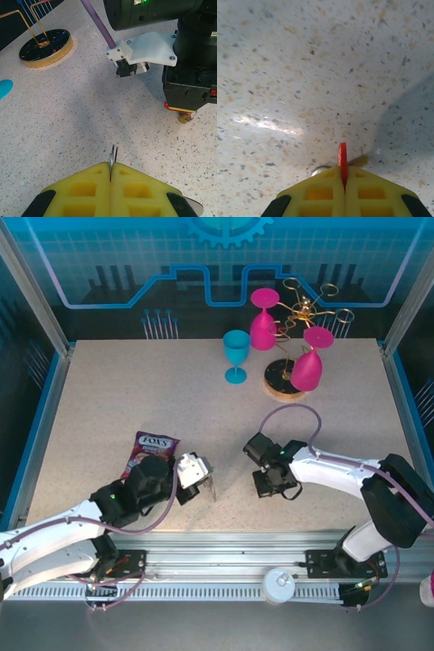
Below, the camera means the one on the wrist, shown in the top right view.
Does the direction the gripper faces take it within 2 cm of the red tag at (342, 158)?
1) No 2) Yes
2
